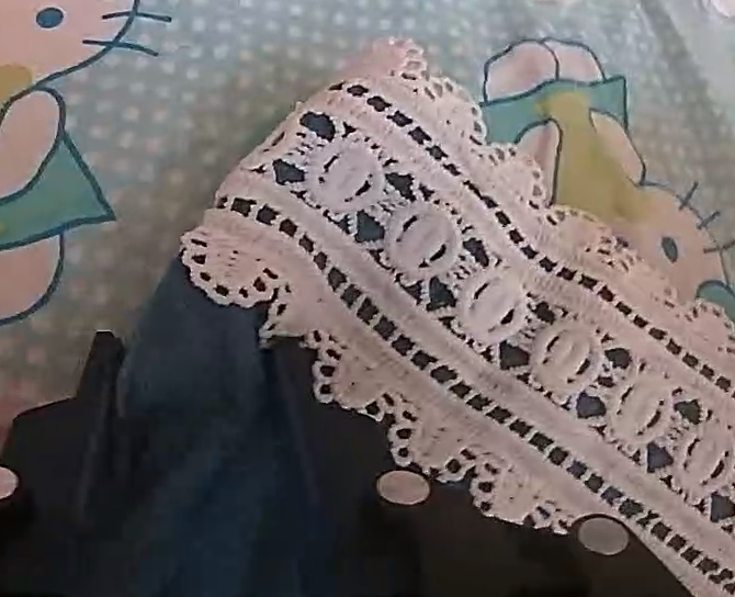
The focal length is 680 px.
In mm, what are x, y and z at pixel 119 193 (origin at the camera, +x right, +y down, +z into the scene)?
(-48, -20, 124)

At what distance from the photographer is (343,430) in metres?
0.09

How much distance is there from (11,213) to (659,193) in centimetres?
16.4

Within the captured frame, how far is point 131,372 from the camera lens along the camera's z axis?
0.335ft

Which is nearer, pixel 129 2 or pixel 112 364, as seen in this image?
pixel 112 364

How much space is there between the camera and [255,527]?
10.1 cm

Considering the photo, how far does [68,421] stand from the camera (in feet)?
0.27

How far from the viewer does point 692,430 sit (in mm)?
128

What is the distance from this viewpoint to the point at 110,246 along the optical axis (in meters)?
0.12

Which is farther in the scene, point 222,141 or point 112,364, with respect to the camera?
point 222,141

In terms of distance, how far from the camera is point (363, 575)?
0.225 feet

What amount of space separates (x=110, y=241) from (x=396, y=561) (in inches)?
3.20

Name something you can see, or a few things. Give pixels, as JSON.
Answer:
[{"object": "lace hem", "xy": [532, 326]}]

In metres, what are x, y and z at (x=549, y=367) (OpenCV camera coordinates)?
(0.034, 0.013, 0.123)

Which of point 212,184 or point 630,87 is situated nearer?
point 212,184

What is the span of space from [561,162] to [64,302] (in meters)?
0.12

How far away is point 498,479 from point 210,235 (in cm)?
6.7

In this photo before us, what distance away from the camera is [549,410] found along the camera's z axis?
4.77 inches
